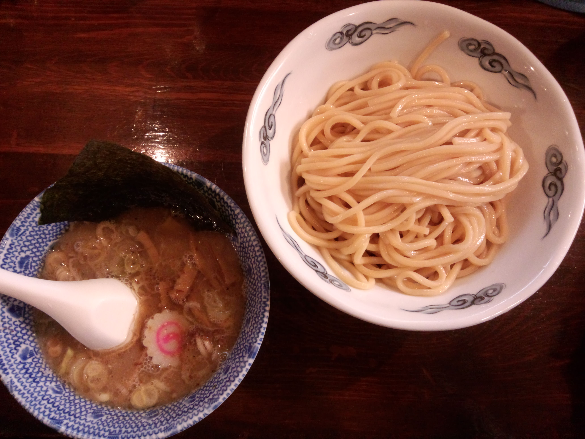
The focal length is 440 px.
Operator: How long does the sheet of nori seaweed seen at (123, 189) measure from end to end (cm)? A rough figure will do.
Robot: ~11 centimetres
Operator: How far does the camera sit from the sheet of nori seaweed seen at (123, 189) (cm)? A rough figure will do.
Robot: ~27 centimetres
